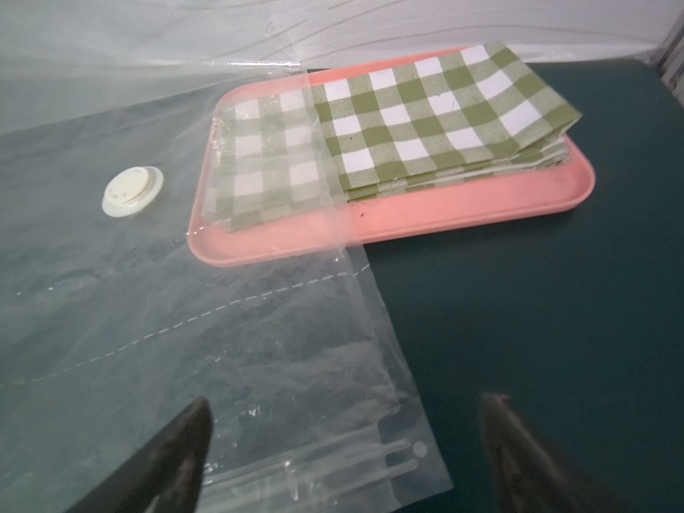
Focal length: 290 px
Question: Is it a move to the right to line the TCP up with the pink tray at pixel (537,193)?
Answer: yep

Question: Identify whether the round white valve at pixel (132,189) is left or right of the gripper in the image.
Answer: From what I can see, left.

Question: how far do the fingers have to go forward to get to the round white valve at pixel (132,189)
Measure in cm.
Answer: 20.6 centimeters ahead.

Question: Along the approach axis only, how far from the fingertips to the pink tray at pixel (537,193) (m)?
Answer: 0.166 meters more.

